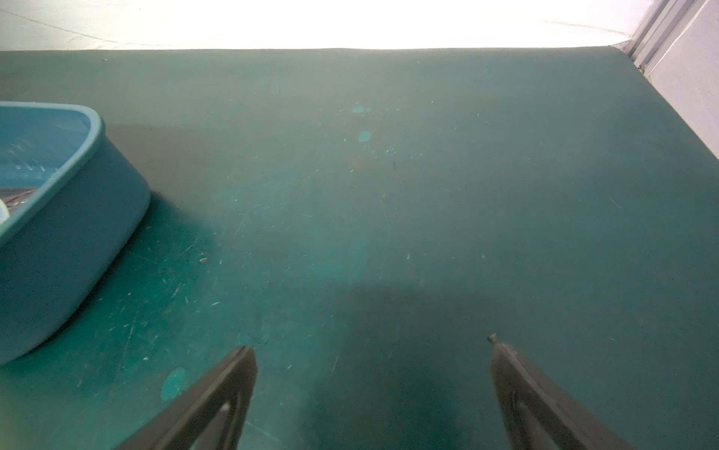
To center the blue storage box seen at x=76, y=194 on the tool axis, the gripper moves 0.184 meters left and 0.031 meters up.
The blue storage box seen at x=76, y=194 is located 0.205 meters from the end effector's fingertips.
